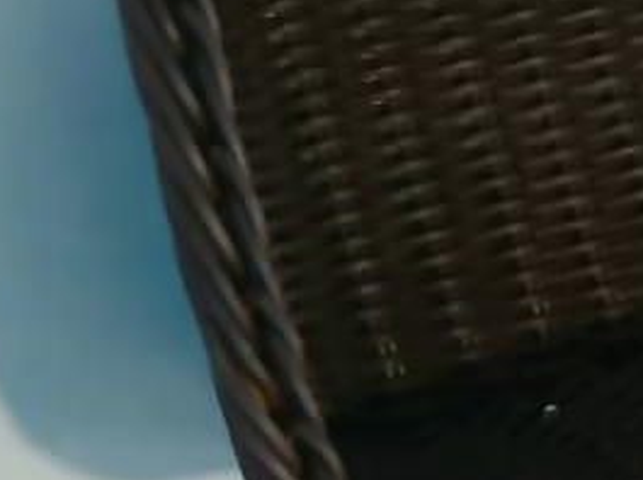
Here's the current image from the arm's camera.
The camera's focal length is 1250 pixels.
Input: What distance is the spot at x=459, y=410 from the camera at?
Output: 35 centimetres
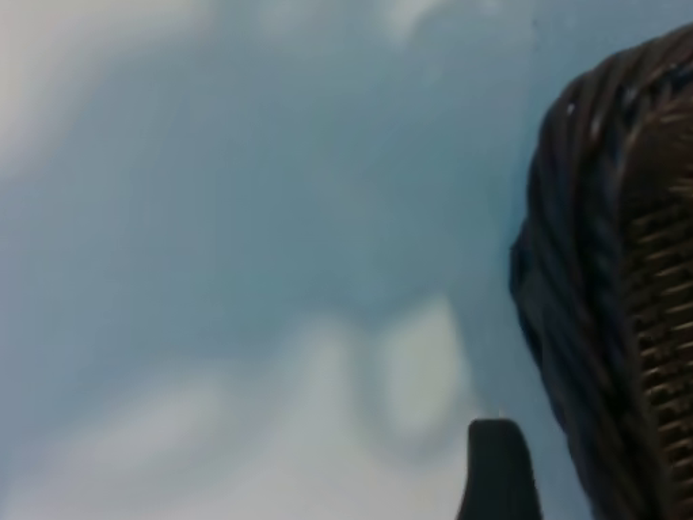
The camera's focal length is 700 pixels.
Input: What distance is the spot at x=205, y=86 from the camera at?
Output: 25 centimetres
